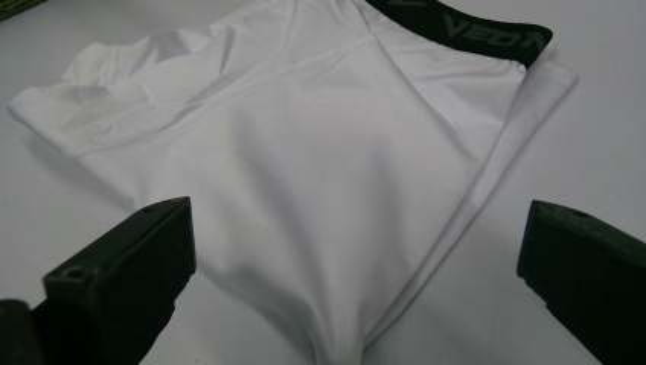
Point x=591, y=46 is 0 cm above the table.
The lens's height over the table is 13 cm.
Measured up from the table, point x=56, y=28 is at 0 cm.
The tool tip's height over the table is 4 cm.
